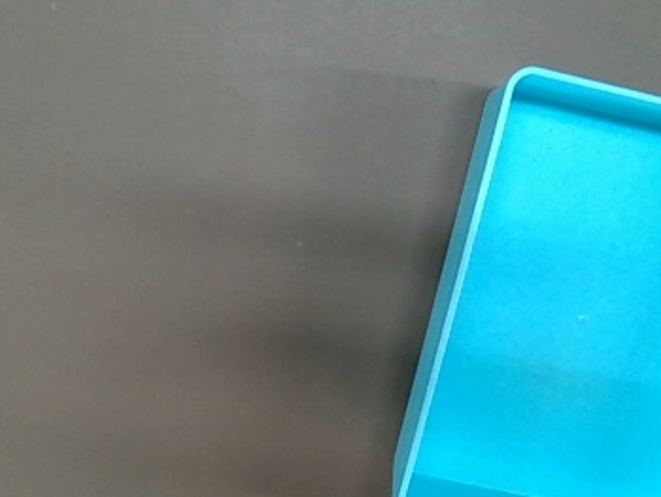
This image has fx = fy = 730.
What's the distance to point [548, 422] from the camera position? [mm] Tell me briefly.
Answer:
554 mm from the camera.
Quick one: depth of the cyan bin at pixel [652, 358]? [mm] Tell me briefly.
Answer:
Estimated at 542 mm.
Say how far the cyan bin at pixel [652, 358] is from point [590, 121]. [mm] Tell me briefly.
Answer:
approx 183 mm
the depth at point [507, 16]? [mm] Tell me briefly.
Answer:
498 mm, roughly.
